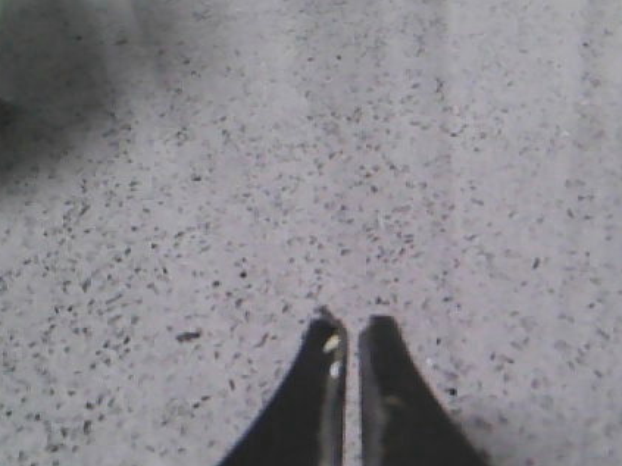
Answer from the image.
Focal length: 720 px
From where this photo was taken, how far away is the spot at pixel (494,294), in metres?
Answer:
0.175 metres.
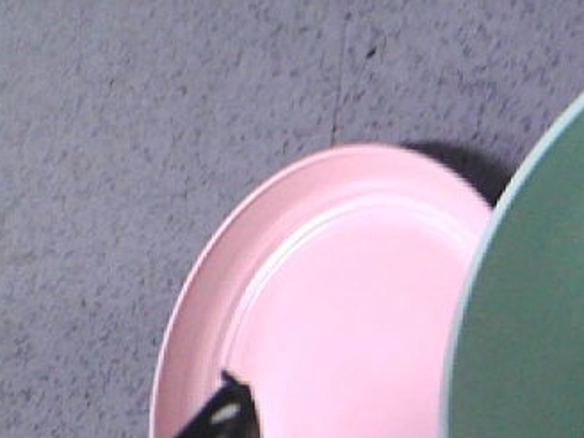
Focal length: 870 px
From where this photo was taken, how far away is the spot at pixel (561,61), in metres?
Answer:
0.327 metres.
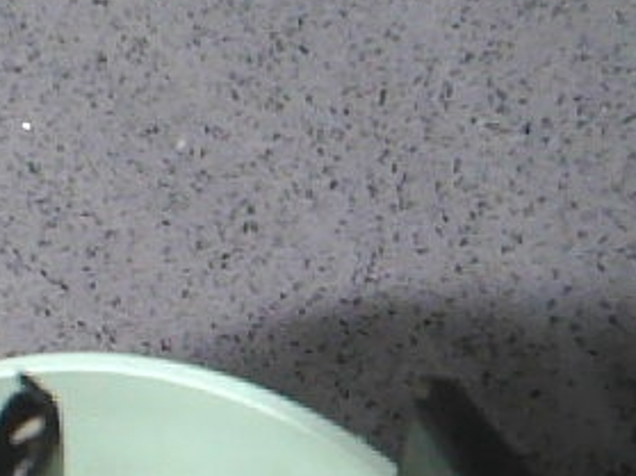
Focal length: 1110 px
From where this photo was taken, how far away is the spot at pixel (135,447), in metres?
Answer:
0.210 metres.
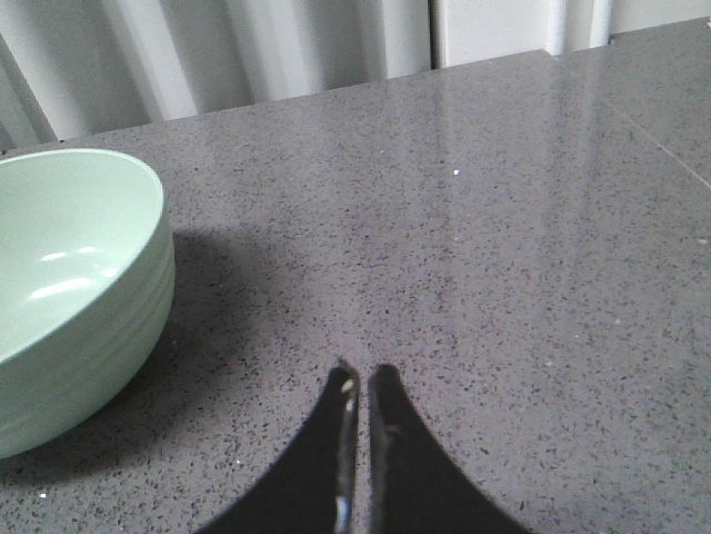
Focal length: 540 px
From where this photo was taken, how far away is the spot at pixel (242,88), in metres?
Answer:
0.631 metres.
